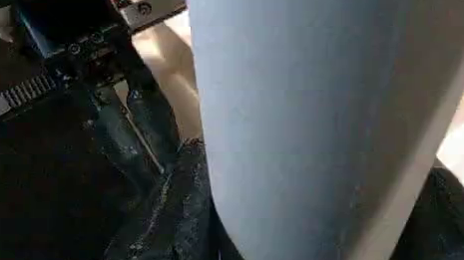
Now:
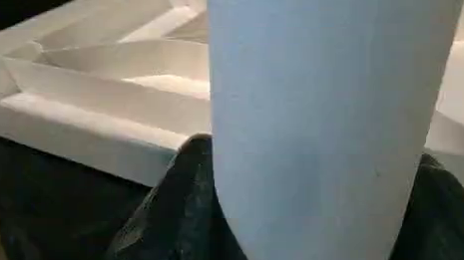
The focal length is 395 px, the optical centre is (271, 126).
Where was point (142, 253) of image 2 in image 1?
on the gripper
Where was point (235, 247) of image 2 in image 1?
on the gripper
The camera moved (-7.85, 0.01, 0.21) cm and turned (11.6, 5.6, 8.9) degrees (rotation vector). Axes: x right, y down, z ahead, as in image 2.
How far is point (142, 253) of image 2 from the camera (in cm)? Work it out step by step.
In image 1: it moves with the camera, so can't triangulate
Estimated depth ≈ 5.3 cm
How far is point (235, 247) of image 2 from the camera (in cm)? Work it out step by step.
In image 1: it moves with the camera, so can't triangulate
Estimated depth ≈ 7.0 cm
